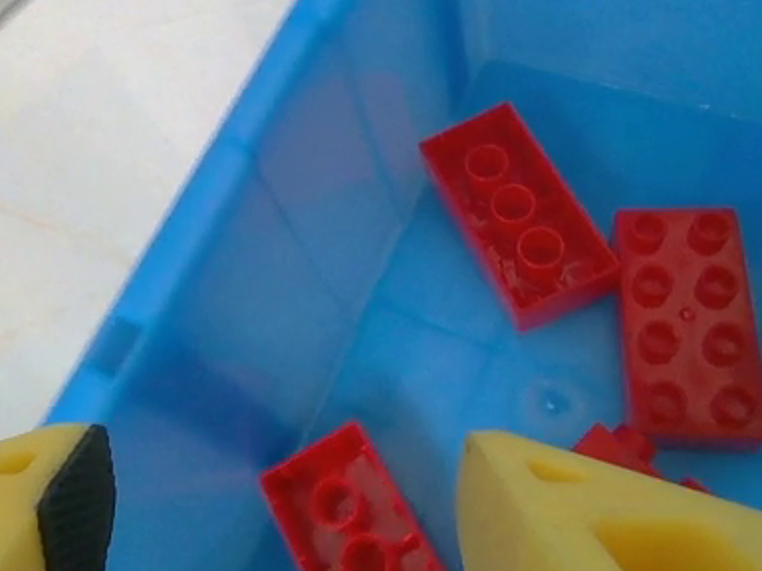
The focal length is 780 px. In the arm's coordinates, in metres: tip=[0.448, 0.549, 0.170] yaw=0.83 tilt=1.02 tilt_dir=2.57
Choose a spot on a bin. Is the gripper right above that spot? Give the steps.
Bin: pixel (294, 106)
Where the gripper would land: (404, 557)
Gap right in the picture ≈ -0.008 m
Gap up in the picture ≈ 0.085 m
Picture right, in the arm's axes = (cos(yaw), sin(yaw)) = (cos(0.83), sin(0.83)) = (0.675, 0.738)
Picture up, in the arm's axes = (-sin(yaw), cos(yaw)) = (-0.738, 0.675)
Move = gap right × picture right + gap up × picture up = -0.008 × (0.675, 0.738) + 0.085 × (-0.738, 0.675) = (-0.068, 0.051) m
Target = tip + move = (0.448, 0.549) + (-0.068, 0.051) = (0.380, 0.600) m
Distance to move = √((-0.068)² + 0.051²) = 0.085 m
Lined up (within 0.02 m)? 0.085 ≥ 0.02, so no
